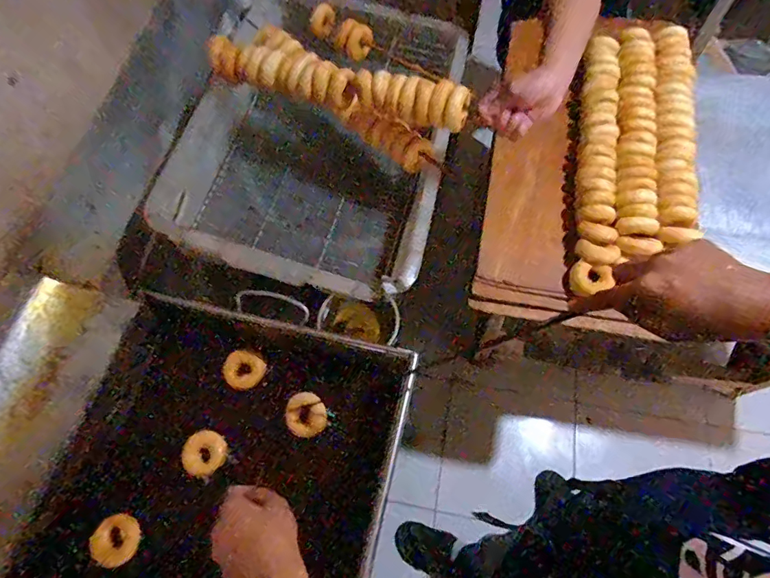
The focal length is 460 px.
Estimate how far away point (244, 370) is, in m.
0.774
